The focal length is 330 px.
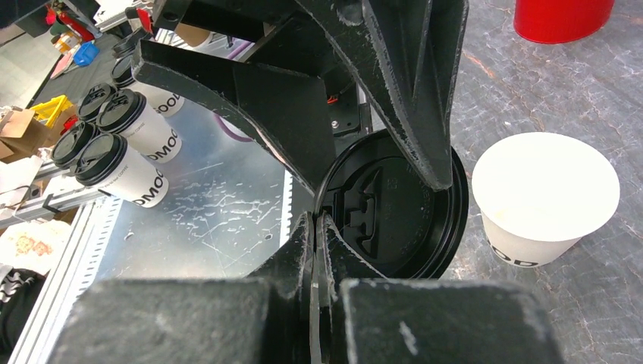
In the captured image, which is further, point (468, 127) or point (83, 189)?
point (83, 189)

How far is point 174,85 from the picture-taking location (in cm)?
14.9

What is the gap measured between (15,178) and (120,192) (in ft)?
1.452

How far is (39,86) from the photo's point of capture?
2358mm

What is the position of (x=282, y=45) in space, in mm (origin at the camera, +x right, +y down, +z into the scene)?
(-18, -66, 157)

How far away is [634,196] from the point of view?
0.992 feet

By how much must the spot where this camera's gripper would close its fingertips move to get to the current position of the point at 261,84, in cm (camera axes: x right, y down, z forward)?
(-2.8, -6.7, 1.7)

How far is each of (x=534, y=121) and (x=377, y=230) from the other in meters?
0.317

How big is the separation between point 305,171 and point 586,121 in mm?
354

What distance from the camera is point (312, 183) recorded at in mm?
173

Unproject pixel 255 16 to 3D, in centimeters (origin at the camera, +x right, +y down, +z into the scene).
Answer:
(-2.7, -7.0, 13.6)

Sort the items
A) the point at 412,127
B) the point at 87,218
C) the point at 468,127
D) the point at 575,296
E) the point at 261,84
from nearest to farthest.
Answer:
the point at 412,127, the point at 261,84, the point at 575,296, the point at 468,127, the point at 87,218

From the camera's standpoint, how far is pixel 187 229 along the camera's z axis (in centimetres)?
50.1

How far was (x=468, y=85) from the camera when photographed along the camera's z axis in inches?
17.23

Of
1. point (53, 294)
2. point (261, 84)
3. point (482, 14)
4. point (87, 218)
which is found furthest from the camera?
point (87, 218)

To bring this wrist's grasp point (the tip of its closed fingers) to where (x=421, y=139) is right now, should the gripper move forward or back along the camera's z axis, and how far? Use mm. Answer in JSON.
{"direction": "back", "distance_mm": 27}

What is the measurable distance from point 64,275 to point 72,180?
216 millimetres

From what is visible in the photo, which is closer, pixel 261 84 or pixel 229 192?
pixel 261 84

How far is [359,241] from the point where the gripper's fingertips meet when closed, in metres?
0.029

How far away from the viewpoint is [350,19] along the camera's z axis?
100mm

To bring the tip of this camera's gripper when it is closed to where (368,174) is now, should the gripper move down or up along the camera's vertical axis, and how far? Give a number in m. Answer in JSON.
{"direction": "up", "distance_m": 0.021}

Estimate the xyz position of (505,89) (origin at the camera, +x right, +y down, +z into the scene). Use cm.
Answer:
(23.6, -12.0, 41.4)

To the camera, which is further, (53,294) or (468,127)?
(53,294)

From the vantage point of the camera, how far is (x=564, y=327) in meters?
0.274

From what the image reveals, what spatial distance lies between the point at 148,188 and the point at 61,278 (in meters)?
0.226

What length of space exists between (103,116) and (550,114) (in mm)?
642

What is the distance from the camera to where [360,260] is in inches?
3.60
